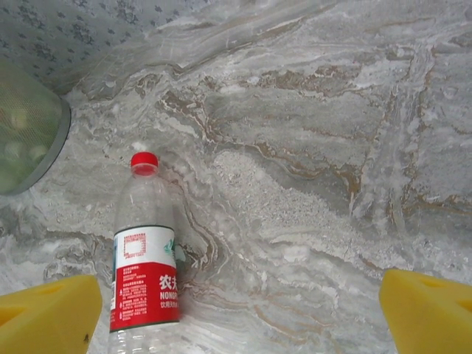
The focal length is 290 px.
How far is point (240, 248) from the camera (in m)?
0.29
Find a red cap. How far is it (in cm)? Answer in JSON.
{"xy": [146, 158], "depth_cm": 34.4}
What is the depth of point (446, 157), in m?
0.24
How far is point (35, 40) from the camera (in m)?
0.59
